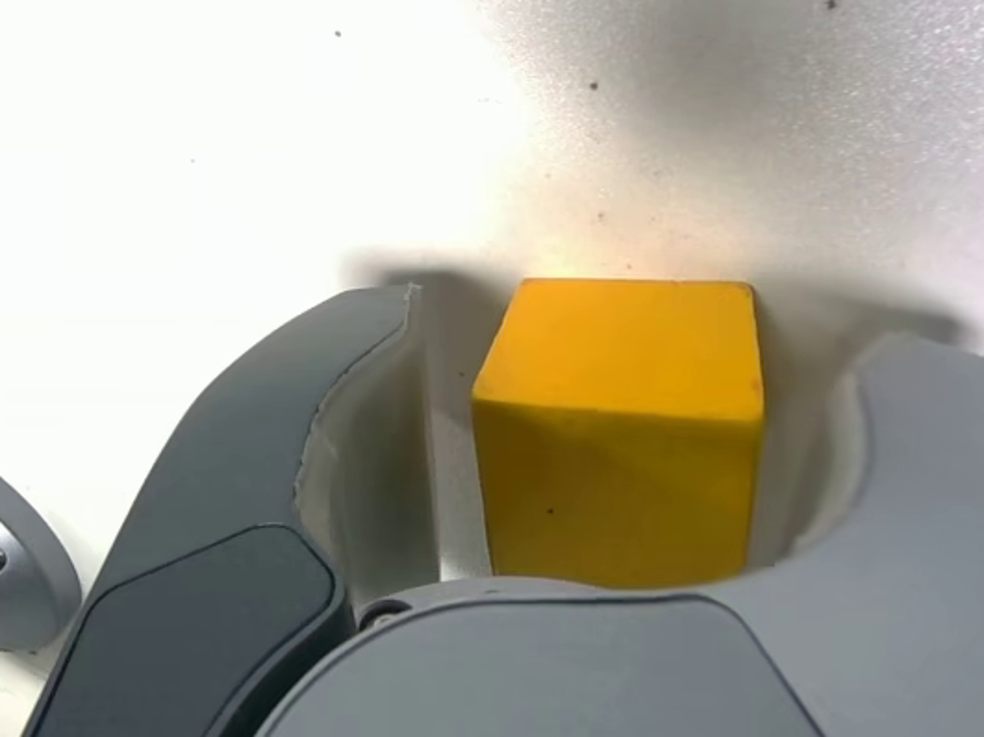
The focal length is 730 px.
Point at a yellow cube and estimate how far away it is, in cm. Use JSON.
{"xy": [623, 452], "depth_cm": 10.3}
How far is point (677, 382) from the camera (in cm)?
10.4
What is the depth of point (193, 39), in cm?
13.4
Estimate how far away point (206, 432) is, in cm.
8.9
